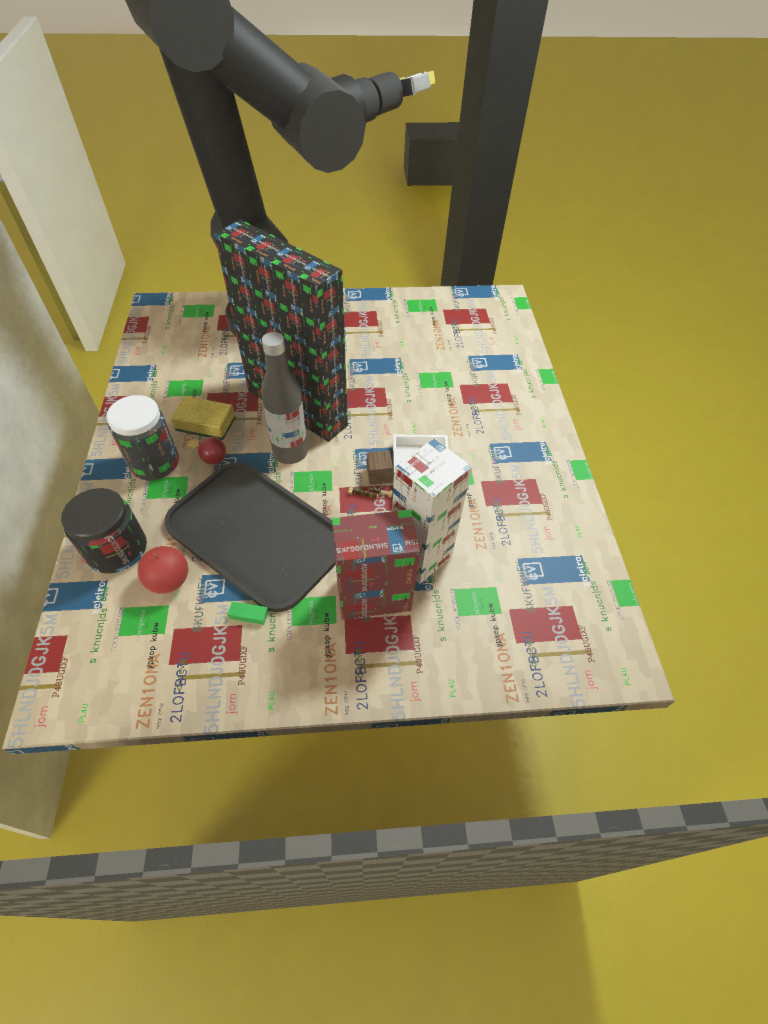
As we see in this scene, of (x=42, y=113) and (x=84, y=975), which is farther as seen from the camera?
(x=42, y=113)

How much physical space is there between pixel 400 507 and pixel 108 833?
3.238ft

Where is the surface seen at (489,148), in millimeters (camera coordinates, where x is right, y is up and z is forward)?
(283, 974, 1564)

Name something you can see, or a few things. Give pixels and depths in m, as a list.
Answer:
- bottle (282, 403): 0.866 m
- box (293, 310): 0.830 m

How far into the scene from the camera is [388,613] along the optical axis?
32.28 inches

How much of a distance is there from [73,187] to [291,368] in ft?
5.154

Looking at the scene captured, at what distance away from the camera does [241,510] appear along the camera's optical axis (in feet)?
3.005

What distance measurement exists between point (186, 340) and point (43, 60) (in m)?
1.347

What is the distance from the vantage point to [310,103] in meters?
0.821

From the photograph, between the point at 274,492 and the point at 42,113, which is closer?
the point at 274,492

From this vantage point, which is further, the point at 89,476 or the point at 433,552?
the point at 89,476

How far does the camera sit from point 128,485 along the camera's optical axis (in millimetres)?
943

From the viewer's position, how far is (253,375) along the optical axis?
1.026 m

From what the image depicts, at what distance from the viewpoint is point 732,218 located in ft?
8.930

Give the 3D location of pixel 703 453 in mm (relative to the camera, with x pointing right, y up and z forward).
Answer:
(1013, 185, 1851)

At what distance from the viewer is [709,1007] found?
105.8 centimetres

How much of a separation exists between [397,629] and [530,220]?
8.100ft

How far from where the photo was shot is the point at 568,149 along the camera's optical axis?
3.104m
